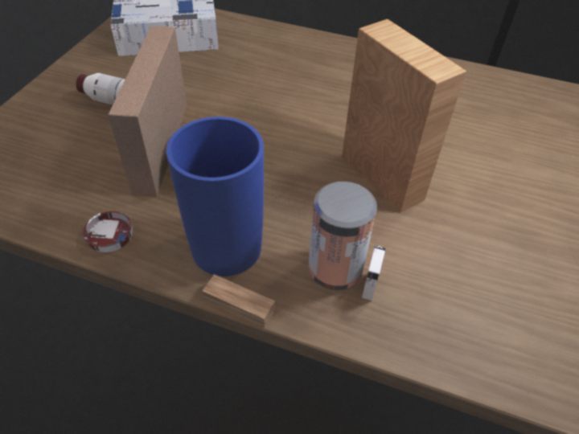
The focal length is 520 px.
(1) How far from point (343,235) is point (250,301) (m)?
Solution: 0.132
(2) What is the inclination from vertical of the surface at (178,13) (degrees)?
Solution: 90
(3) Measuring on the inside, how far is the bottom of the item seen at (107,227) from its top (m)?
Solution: 0.010
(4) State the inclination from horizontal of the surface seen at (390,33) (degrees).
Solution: 0
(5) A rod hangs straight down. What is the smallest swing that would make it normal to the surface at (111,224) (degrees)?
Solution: 0
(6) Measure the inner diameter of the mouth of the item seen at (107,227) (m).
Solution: 0.053
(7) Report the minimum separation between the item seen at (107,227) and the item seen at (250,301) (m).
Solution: 0.128
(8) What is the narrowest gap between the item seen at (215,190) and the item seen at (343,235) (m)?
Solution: 0.057
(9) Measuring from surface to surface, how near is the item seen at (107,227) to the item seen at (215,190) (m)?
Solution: 0.076
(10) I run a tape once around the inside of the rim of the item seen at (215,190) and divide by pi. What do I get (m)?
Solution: 0.089
